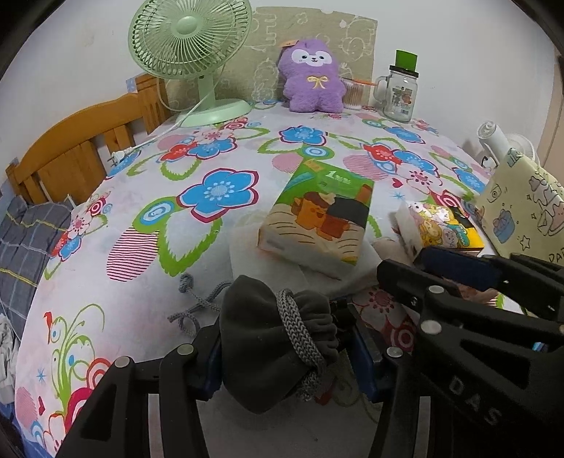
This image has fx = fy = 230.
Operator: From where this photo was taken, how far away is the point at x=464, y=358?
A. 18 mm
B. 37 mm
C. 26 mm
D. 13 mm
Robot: B.
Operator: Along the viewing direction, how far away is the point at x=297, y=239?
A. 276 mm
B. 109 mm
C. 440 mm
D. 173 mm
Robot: B.
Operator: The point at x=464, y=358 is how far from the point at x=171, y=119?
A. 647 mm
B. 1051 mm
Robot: A.
